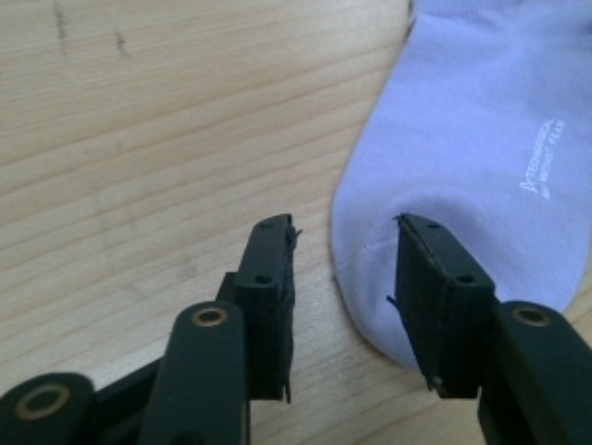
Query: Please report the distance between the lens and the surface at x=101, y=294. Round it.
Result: Around 12 cm.
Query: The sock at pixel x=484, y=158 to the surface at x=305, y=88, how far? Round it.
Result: Around 7 cm.
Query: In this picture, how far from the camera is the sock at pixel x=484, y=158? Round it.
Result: Around 15 cm.
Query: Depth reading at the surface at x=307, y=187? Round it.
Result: Around 14 cm.
